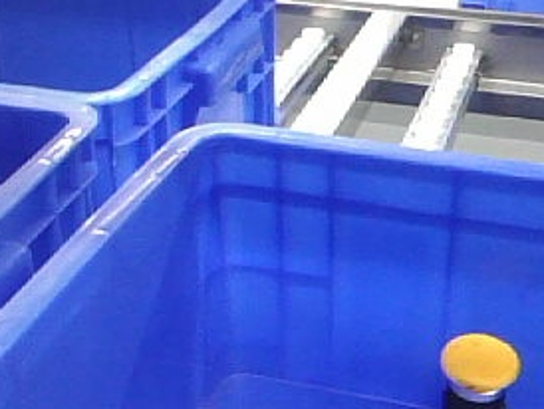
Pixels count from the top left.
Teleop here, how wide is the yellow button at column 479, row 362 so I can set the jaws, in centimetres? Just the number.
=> 3.8
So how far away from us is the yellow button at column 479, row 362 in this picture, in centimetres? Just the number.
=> 48.3
